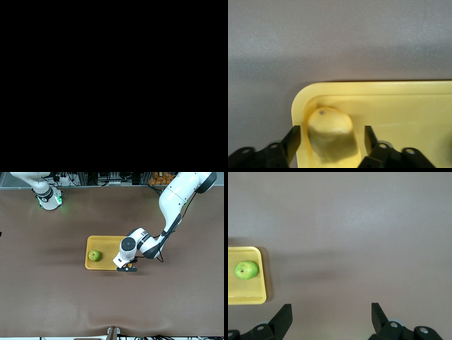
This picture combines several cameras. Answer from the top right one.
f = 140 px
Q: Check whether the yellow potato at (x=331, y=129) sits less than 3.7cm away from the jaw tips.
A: Yes.
